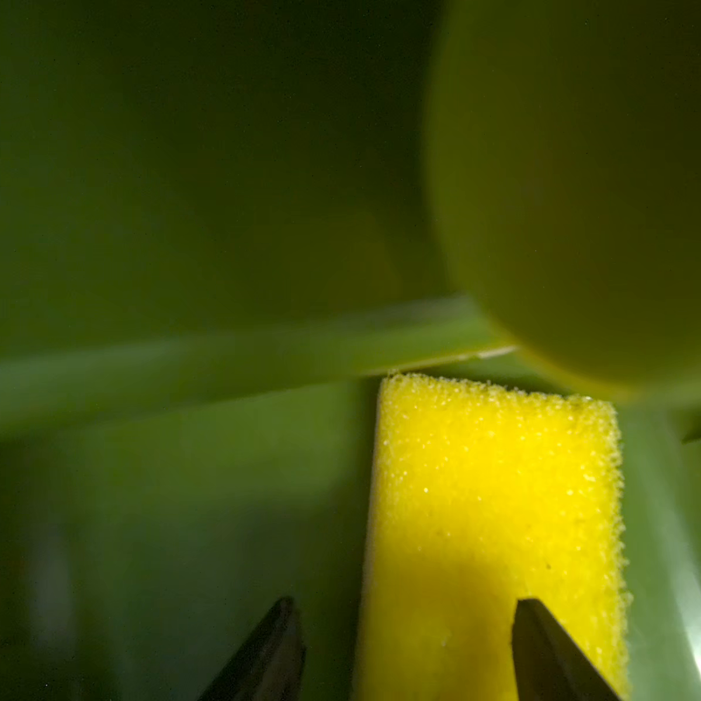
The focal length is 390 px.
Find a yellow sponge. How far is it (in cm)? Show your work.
Position in the image: (494, 519)
Edge pixels: (368, 537), (618, 537)
Apparent span = 618 − 368 = 250 px
True span ≈ 6.7 cm
Distance from the camera = focal length × true span / apparent span = 390 × 6.7 / 250 = 10.5 cm
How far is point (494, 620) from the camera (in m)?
0.095
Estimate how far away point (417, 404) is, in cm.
10.3
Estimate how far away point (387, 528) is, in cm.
9.7
